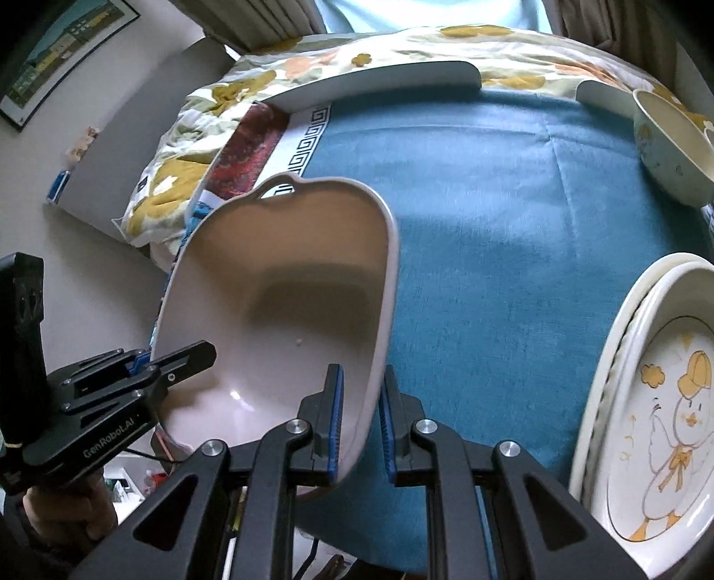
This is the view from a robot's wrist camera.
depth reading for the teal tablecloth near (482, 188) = 161 mm
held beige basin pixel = (286, 304)
